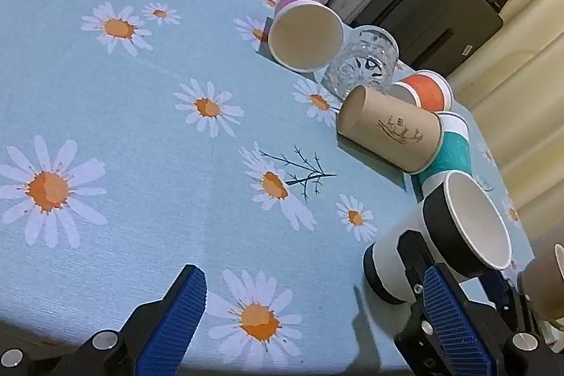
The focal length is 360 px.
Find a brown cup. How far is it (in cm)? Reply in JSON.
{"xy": [400, 131], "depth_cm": 32.0}
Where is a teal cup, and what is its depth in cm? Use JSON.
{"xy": [452, 157], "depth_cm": 35.0}
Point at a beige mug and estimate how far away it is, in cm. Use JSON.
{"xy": [548, 280], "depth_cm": 37.2}
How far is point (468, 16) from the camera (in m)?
1.150
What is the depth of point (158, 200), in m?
0.187
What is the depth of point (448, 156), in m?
0.351
